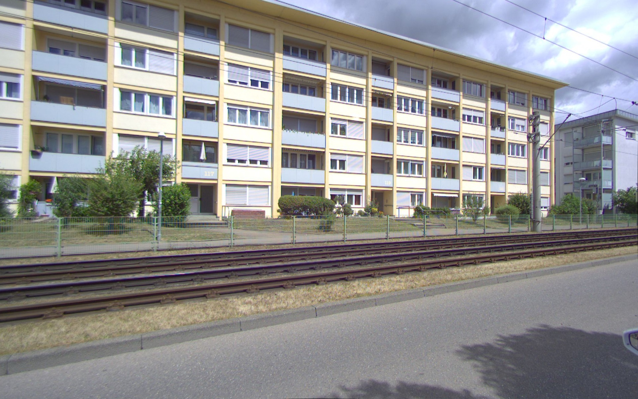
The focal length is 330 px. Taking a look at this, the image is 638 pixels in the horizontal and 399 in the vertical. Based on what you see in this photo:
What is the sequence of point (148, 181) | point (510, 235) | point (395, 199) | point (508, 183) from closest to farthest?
point (148, 181) → point (510, 235) → point (395, 199) → point (508, 183)

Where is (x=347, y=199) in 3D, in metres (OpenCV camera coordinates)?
(2.13, -0.24, 26.43)

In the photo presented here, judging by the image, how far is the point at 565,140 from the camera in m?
49.7

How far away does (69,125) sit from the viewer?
18333mm

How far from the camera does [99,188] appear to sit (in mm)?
12865

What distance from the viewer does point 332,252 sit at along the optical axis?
1078 cm

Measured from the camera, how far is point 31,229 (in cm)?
1289

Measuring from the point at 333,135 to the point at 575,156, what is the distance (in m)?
41.7

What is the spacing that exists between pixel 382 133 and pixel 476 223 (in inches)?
412

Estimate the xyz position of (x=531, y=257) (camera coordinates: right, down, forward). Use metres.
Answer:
(6.33, 1.61, 9.86)

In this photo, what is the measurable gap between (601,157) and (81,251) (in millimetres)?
56318

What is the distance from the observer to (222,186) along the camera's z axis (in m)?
21.9

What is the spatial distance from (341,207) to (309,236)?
11.0m

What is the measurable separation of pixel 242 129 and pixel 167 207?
863 cm

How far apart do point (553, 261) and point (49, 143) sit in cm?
2458

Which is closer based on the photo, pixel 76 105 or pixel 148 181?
pixel 148 181

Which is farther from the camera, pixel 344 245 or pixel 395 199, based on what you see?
pixel 395 199

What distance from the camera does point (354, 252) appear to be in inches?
445

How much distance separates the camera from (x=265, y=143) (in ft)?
76.0

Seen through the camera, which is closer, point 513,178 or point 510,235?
point 510,235

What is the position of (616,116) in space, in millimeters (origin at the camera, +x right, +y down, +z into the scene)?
(39568, -11045, 43892)

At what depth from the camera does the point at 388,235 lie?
52.4 ft

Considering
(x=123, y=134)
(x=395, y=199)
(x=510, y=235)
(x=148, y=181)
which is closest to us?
(x=148, y=181)
